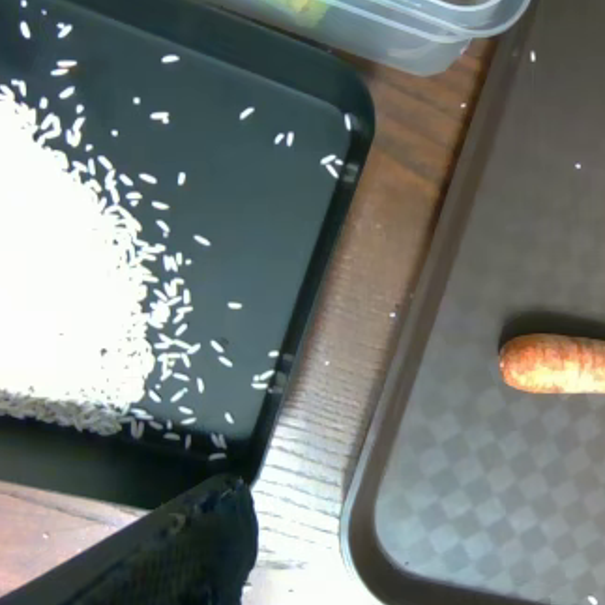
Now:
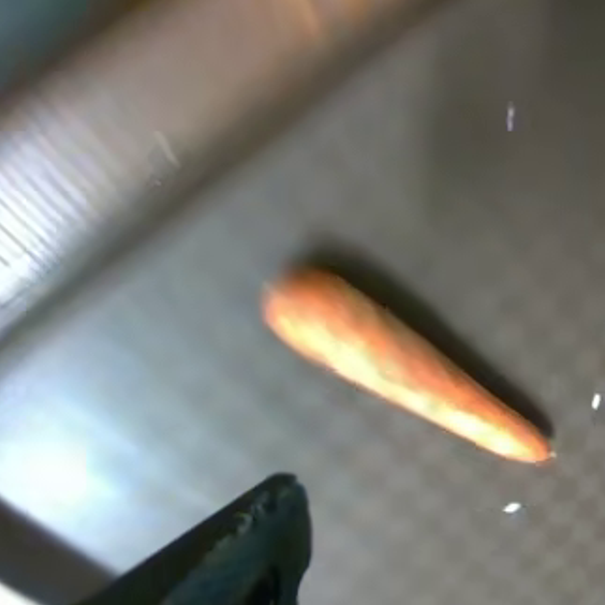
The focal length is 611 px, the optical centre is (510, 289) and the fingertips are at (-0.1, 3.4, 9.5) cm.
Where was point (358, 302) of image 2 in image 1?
[557, 340]
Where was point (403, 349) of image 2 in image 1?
[600, 354]
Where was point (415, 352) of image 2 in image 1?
out of view
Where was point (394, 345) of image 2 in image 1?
[593, 355]
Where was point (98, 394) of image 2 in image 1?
[433, 484]
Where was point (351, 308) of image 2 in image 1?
[554, 346]
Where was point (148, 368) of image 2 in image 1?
[453, 452]
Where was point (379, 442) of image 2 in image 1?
out of view
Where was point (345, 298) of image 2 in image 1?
[548, 343]
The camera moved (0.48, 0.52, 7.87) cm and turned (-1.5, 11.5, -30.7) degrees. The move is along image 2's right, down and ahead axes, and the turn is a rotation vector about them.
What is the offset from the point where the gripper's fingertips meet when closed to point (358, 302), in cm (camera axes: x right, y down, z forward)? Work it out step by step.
Match in image 1: (557, 340)
Lens distortion: small
Without the rotation = (557, 340) rotated by (1.5, -11.5, 30.7) degrees = (411, 310)
Parallax in x = 411 − 358 = 53 px
Pixels from centre = 411 − 510 = -99 px
Depth = (focal length × move right − pixels from centre × move ahead) ÷ parallax = (611 × 0.48 − (-99) × 7.87) ÷ 53 = (293.28 − (-779.13)) ÷ 53 = 1072.41 ÷ 53 = 20.2 cm
Right of the camera = (x − centre x) × depth ÷ focal length = (358 − 510) × 20.2 ÷ 611 = -5.0 cm
Down from the camera = (y − centre y) × depth ÷ focal length = (302 − 289) × 20.2 ÷ 611 = 0.4 cm
From the fingertips = (right, down, depth) − fingertips = (-5.0, 0.4, 20.2) − (-0.1, 3.4, 9.5) = (-4.9, -3.0, 10.7) cm
Between the fingers? no
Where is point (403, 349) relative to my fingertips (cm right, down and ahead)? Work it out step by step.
Match in image 1: (600, 354)
Lens distortion: small
Without the rotation = (600, 354) rotated by (1.5, -11.5, 30.7) degrees = (441, 343)
Parallax in x = 441 − 403 = 38 px
Pixels from centre = 441 − 510 = -69 px
Depth = (focal length × move right − pixels from centre × move ahead) ÷ parallax = (611 × 0.48 − (-69) × 7.87) ÷ 38 = (293.28 − (-543.03)) ÷ 38 = 836.31 ÷ 38 = 22.0 cm
Right of the camera = (x − centre x) × depth ÷ focal length = (403 − 510) × 22.0 ÷ 611 = -3.9 cm
Down from the camera = (y − centre y) × depth ÷ focal length = (349 − 289) × 22.0 ÷ 611 = 2.2 cm
From the fingertips = (right, down, depth) − fingertips = (-3.9, 2.2, 22.0) − (-0.1, 3.4, 9.5) = (-3.8, -1.2, 12.5) cm
Between the fingers? no
